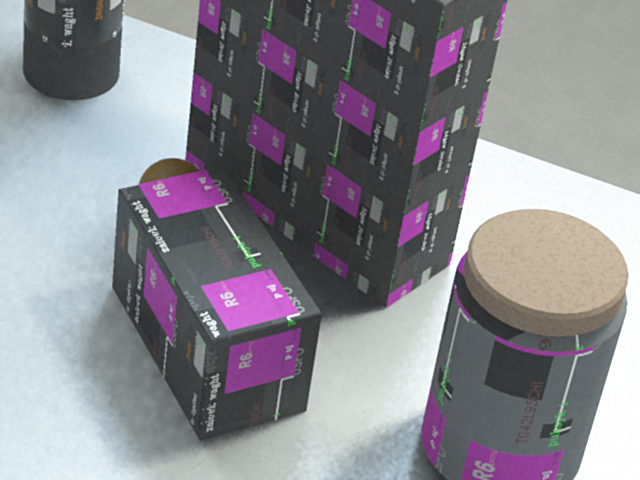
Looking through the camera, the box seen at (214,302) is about 99.9 cm away.
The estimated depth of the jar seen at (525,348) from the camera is 94.1 cm.
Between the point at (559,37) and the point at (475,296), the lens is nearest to the point at (475,296).
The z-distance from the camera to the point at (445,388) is 99.3 cm.
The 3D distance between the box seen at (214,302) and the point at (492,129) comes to 182.2 cm.
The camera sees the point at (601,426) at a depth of 106.8 cm.
